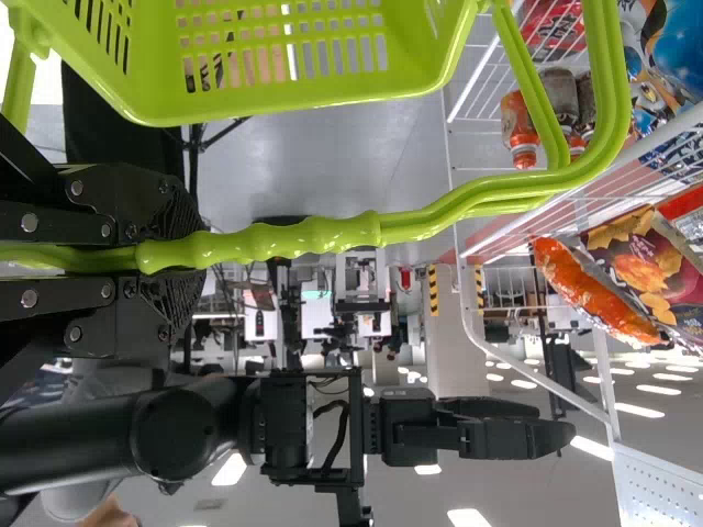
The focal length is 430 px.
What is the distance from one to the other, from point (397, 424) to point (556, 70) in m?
0.61

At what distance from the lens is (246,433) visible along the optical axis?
0.39 m

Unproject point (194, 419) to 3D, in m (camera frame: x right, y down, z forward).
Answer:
(-0.127, 0.131, 0.350)

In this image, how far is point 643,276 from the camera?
54.9 cm

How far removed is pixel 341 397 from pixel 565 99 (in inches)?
22.45

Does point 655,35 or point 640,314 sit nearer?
point 655,35

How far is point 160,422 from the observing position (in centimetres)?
34.1

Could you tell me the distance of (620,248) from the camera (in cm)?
56.0

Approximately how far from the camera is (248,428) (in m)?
0.39

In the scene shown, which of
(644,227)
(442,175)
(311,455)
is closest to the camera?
(311,455)

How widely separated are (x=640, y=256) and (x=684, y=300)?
7.2 centimetres

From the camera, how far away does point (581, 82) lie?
0.68 m

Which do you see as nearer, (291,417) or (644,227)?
(291,417)

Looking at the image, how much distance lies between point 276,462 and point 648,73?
22.14 inches

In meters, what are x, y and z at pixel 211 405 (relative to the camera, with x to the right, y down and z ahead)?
(-0.117, 0.123, 0.360)

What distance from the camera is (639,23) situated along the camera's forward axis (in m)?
0.46

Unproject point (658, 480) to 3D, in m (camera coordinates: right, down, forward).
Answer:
(0.467, 0.336, 0.648)

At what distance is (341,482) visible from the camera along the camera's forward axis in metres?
0.36

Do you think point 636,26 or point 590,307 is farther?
point 590,307

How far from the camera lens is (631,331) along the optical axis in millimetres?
608

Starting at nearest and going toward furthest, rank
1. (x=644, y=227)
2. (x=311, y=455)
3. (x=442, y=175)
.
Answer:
(x=311, y=455) < (x=644, y=227) < (x=442, y=175)

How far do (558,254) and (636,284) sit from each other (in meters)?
0.12

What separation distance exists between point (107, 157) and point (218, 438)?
112.9cm
